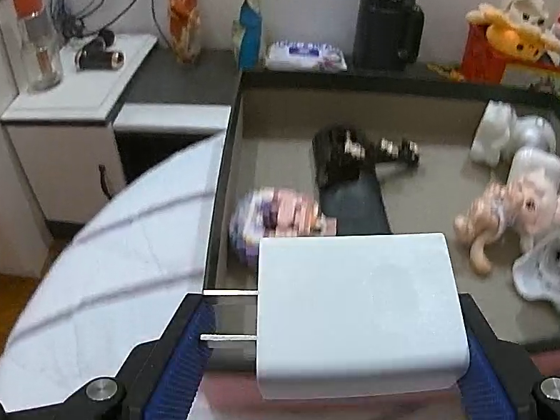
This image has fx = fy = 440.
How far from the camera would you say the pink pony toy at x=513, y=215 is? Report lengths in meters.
0.262 meters.

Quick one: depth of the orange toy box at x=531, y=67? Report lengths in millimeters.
910 millimeters.

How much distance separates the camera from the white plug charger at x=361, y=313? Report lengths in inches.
3.8 inches.

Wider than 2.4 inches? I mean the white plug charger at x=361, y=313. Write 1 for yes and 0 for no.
0

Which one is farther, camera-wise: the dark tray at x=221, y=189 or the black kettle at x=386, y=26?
The black kettle.

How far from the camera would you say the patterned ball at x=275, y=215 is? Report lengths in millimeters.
260 millimeters.

